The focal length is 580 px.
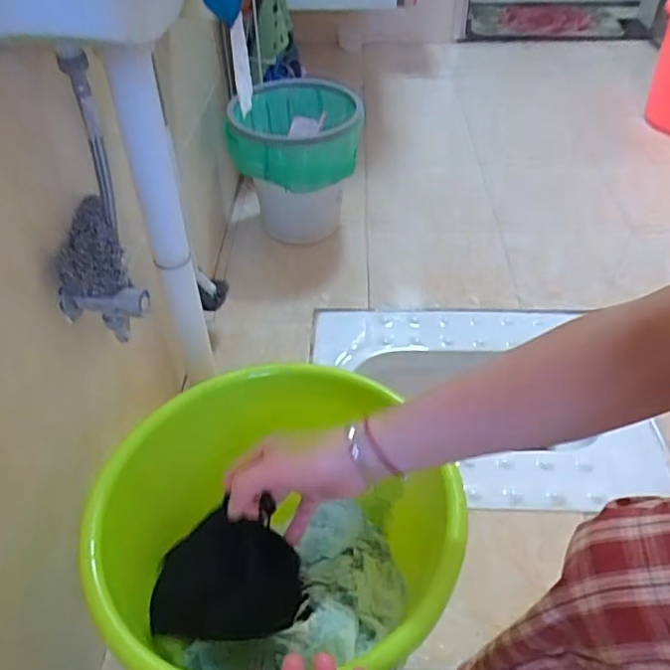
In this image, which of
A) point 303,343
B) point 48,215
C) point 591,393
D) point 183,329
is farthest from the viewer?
point 303,343

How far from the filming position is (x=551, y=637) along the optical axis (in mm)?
343

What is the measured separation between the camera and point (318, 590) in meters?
0.624

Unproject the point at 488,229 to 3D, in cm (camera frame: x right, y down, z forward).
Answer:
(35.8, -24.7, 134.4)

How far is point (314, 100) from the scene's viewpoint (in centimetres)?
118.7

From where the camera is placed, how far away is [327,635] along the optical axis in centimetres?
57.5

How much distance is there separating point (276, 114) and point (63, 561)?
92.7 centimetres

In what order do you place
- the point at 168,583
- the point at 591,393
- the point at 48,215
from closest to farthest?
the point at 591,393 → the point at 168,583 → the point at 48,215

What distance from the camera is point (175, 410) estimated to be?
1.898 ft

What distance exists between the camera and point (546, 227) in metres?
1.343

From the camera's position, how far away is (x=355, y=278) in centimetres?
123.1

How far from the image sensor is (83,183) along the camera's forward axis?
1.989 feet

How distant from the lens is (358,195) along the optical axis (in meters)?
1.282

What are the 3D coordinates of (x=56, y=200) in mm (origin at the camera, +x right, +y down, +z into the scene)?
(-276, -133, 569)

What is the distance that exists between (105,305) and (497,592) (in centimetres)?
58.5

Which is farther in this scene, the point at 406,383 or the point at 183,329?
the point at 406,383

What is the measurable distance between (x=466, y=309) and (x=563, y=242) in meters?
0.349

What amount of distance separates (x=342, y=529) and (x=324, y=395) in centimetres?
18.0

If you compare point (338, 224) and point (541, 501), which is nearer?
point (541, 501)

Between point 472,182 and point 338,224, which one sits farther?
point 472,182

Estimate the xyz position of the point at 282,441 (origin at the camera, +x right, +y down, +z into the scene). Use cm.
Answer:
(-4.1, 8.4, 45.3)

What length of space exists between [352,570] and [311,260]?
2.352 ft

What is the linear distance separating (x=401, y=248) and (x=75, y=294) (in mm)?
829
